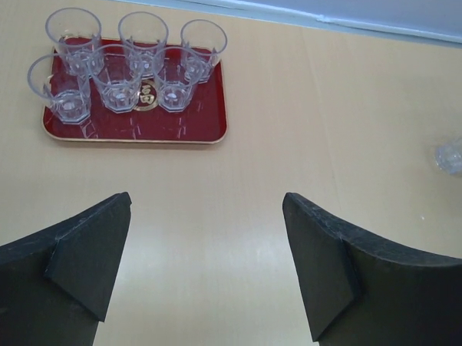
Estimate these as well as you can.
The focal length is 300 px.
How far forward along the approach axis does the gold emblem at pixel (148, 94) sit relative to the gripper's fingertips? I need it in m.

Approx. 0.271 m.

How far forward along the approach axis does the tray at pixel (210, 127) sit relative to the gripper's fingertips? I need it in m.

Approx. 0.231 m.

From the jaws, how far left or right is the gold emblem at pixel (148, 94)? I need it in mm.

Left 94 mm.

